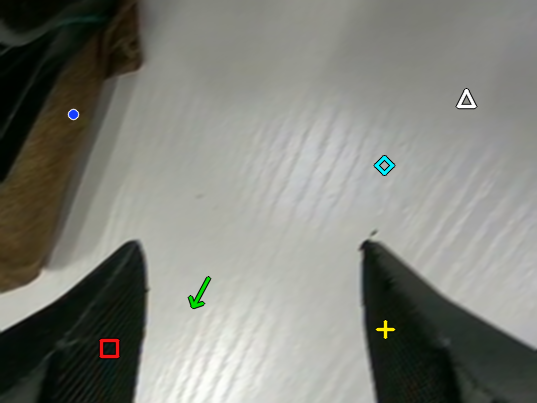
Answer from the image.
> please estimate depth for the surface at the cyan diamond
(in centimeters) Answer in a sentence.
The distance between the lens and the surface at the cyan diamond is 21 cm.
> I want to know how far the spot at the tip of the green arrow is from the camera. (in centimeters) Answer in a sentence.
In camera coordinates, the spot at the tip of the green arrow has a depth of 27 cm.
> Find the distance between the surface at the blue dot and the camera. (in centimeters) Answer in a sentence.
Looking through the camera, the surface at the blue dot is about 25 cm away.
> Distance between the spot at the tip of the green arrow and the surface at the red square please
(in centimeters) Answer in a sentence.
The direct distance between the spot at the tip of the green arrow and the surface at the red square works out to 16 cm.
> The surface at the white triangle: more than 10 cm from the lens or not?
yes
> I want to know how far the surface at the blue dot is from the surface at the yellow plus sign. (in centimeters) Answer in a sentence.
The straight-line distance between the surface at the blue dot and the surface at the yellow plus sign is 17 cm.
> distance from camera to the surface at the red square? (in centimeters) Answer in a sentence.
The estimated depth of the surface at the red square from the camera is 11 cm.
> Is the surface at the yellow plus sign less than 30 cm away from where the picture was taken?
yes
